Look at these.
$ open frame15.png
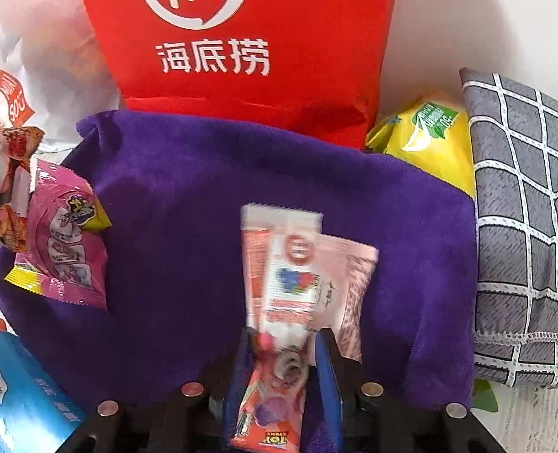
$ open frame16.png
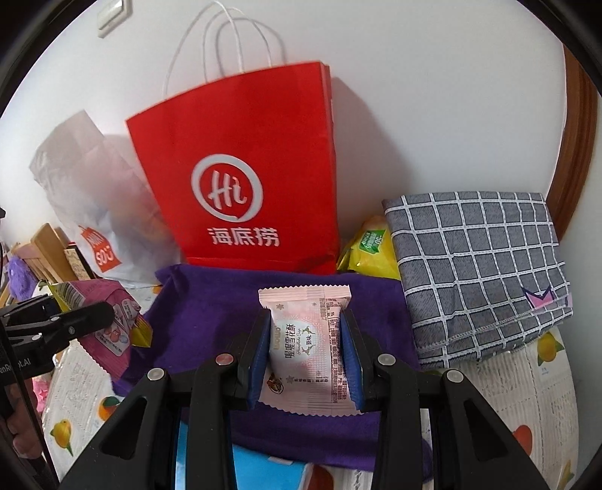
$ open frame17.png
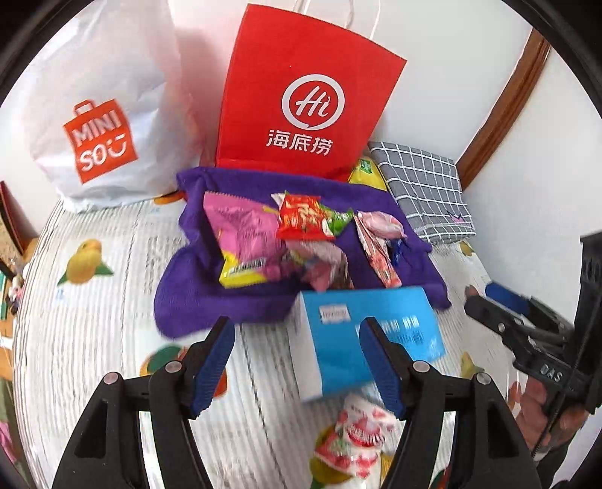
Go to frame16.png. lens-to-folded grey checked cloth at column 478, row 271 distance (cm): 25
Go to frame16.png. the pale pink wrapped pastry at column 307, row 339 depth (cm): 10
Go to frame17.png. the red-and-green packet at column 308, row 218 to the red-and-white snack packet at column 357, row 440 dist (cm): 22
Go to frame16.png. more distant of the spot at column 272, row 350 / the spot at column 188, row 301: spot at column 188, row 301
